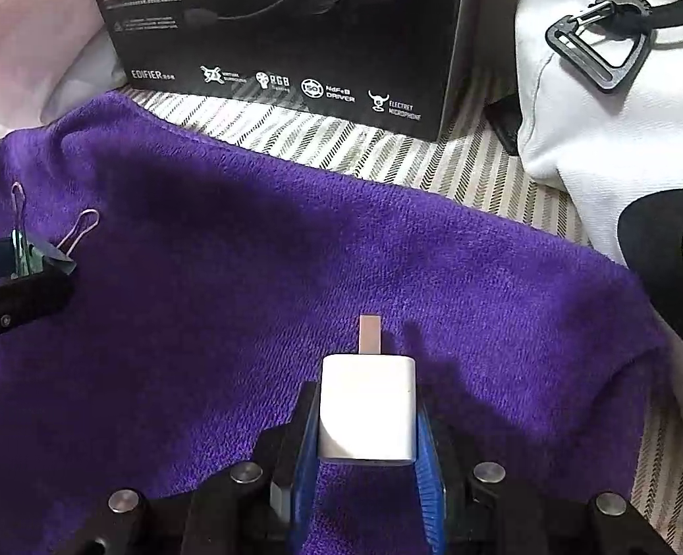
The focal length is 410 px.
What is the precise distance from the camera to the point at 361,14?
140 mm

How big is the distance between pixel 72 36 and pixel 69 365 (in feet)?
0.672

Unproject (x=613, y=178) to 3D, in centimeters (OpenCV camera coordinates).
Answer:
(8.5, -3.2, 10.5)

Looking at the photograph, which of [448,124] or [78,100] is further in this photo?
[78,100]

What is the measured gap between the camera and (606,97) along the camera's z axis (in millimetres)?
100

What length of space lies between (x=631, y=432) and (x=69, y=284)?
21.1 cm

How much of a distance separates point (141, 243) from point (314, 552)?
0.448ft

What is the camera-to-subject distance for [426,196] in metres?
0.122

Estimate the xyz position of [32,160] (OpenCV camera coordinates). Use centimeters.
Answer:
(-16.5, -6.3, 16.3)

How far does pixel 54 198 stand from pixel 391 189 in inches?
6.67

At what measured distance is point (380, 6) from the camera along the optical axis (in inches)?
5.28

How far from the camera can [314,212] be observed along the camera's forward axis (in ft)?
0.435

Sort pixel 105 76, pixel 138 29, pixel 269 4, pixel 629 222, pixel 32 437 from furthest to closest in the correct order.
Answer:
pixel 105 76 → pixel 138 29 → pixel 269 4 → pixel 32 437 → pixel 629 222

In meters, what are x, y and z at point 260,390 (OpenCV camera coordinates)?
(-0.027, 0.037, 0.128)

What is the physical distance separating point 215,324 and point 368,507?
0.081 meters

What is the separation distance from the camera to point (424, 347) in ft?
0.420

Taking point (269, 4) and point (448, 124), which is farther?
point (448, 124)

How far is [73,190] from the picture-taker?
6.52 inches

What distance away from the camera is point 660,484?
102 mm

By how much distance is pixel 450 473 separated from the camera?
0.230ft

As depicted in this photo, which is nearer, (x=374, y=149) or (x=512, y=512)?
(x=512, y=512)

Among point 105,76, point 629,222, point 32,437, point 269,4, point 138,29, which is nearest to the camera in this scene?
point 629,222

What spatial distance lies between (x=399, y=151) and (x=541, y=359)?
0.384 feet
